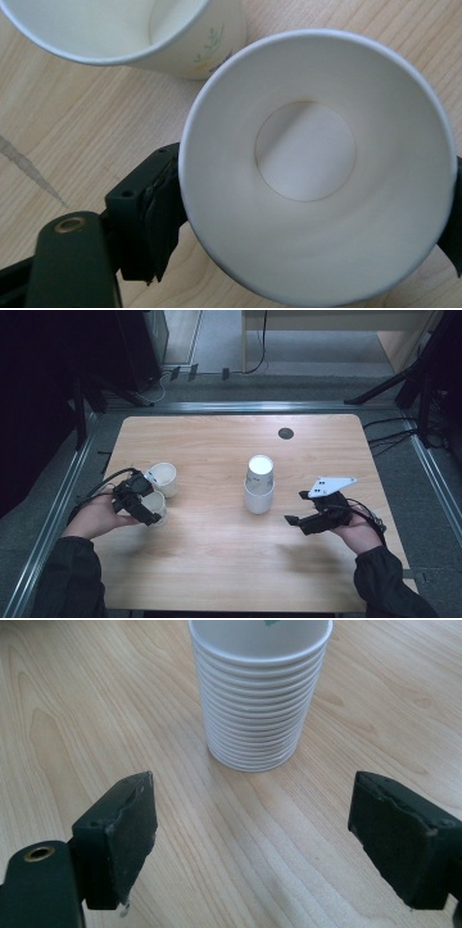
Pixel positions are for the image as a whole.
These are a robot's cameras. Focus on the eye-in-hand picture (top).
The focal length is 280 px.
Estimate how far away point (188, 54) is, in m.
0.086
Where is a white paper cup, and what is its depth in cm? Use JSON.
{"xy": [316, 168], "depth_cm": 13.9}
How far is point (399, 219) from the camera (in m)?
0.085
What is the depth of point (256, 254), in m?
0.085
